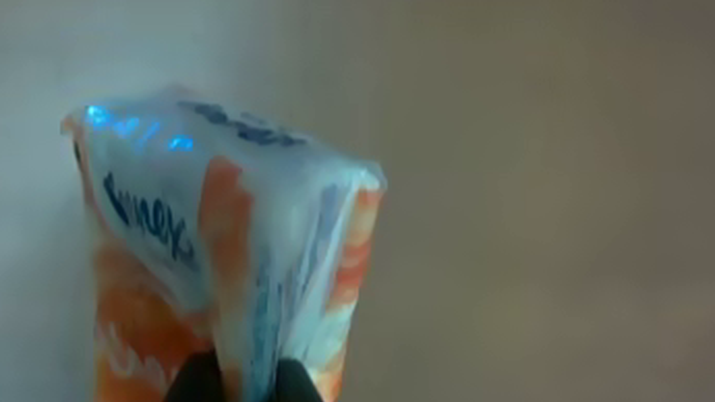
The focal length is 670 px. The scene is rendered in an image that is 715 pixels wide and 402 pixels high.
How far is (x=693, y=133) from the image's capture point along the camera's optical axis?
18.61 inches

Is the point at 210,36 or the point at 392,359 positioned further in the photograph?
the point at 392,359

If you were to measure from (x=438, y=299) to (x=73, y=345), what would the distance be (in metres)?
0.21

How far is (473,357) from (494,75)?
17.1 centimetres

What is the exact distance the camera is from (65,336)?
0.34 m

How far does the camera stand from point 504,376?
437mm

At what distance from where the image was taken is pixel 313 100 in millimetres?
382

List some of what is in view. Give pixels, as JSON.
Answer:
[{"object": "small orange-and-white packet", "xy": [216, 262]}]

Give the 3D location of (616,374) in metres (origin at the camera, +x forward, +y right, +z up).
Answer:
(0.464, 0.160, -0.108)

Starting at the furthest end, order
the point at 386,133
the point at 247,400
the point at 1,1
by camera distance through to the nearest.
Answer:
the point at 386,133, the point at 1,1, the point at 247,400

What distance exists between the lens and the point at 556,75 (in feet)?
1.43

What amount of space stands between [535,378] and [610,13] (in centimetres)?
23.3

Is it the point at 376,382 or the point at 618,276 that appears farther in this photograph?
the point at 618,276

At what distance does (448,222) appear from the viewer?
0.42 metres

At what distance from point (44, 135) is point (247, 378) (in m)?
0.30

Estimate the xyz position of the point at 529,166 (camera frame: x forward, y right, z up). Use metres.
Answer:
(0.433, 0.103, 0.022)

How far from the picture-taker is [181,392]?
7.9 cm

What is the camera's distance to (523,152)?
0.43 meters
